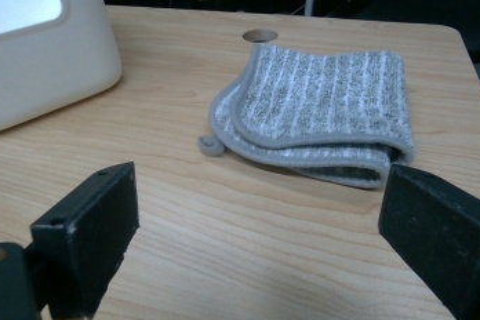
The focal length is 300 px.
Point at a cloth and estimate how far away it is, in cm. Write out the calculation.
Position in the image: (323, 111)
Edge pixels: (211, 108), (409, 122)
Span in the image = √((409 - 211)² + (122 - 108)²) = 198 px
Actual span ≈ 15.1 cm
Depth = focal length × actual span / span in the image = 300 × 15.1 / 198 = 22.9 cm
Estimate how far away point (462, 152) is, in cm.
23.2
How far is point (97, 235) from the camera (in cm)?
7.1
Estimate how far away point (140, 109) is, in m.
0.302
